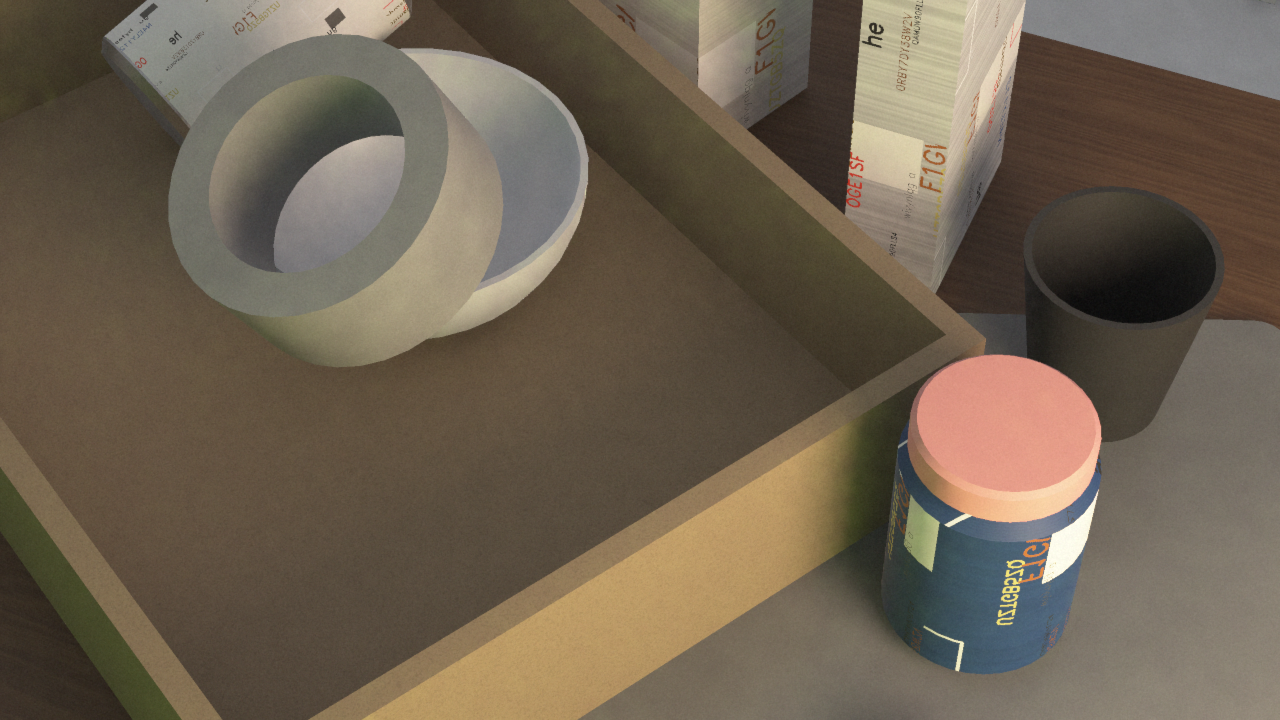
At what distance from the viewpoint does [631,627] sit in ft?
2.480

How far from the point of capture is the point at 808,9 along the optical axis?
95.1 centimetres

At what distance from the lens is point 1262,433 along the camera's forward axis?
0.853 meters

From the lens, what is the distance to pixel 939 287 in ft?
2.980

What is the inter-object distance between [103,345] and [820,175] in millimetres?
303

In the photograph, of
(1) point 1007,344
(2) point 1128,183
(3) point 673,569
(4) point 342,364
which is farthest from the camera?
(2) point 1128,183

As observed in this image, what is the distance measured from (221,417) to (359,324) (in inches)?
4.30

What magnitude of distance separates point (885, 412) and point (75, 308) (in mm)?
335

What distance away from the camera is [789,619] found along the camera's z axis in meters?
0.799

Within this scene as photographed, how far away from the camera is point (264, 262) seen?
2.706 feet

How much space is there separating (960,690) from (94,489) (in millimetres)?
325

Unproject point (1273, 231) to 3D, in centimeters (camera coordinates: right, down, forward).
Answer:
(26.0, -5.3, 92.7)

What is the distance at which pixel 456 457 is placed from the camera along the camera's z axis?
2.773 feet

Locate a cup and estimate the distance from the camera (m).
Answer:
(1119, 281), 0.858 m

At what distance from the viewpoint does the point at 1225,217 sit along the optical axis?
0.933 metres

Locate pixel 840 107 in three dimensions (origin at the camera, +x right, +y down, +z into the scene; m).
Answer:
(0.087, -0.110, 0.979)

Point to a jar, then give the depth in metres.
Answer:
(990,513), 0.714 metres

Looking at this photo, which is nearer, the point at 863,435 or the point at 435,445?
the point at 863,435

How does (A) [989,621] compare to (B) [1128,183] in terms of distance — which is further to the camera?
(B) [1128,183]
